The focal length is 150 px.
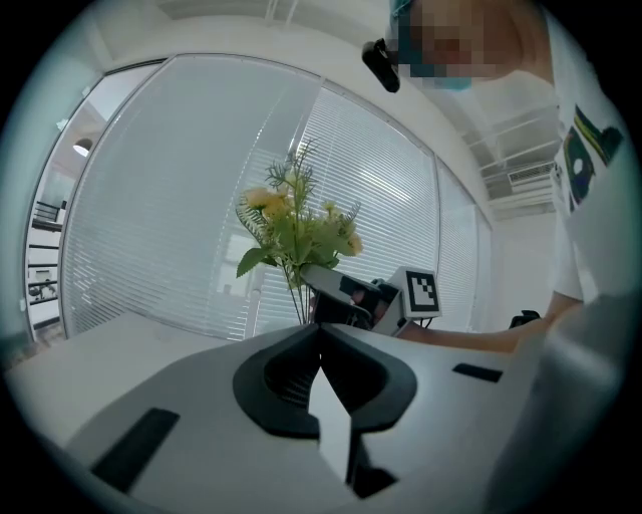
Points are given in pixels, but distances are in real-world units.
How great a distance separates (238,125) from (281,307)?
0.787m

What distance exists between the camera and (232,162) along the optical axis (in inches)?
19.10

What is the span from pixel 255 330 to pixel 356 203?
0.694 metres

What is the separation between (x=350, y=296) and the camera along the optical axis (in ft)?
0.557

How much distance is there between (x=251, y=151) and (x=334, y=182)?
381 millimetres

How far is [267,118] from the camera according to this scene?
534mm

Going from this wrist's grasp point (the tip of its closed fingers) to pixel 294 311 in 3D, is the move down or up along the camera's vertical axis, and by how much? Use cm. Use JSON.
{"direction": "down", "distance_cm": 16.8}

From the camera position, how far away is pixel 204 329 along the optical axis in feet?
1.412

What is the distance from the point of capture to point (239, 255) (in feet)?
1.628

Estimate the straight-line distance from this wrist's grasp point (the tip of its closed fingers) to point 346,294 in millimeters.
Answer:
64

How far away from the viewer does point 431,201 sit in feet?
3.029

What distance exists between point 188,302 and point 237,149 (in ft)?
2.006

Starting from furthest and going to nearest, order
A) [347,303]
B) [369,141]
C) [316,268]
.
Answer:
[369,141]
[316,268]
[347,303]

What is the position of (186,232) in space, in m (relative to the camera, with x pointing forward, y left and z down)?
(0.424, 0.470, -0.079)

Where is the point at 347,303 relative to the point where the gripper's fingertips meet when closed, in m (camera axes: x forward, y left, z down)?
(0.059, -0.023, 0.003)

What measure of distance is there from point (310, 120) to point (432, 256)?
3.598 feet

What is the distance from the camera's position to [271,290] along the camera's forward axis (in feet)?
1.758

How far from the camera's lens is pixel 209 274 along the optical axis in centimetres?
45.3

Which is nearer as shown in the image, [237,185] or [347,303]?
[347,303]

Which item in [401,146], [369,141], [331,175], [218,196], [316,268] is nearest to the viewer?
[316,268]

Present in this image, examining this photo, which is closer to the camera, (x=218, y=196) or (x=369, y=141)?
(x=218, y=196)

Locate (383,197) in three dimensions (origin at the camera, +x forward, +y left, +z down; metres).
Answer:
(0.748, -0.336, -0.310)

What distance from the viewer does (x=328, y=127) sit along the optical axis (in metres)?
0.650

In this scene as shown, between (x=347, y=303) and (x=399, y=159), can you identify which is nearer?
(x=347, y=303)

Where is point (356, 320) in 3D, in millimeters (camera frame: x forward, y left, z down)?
(177, -44, 82)

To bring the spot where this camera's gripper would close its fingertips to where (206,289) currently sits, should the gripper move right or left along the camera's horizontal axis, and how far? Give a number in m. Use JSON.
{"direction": "left", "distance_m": 0.406}

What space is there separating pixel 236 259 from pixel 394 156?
41.49 inches
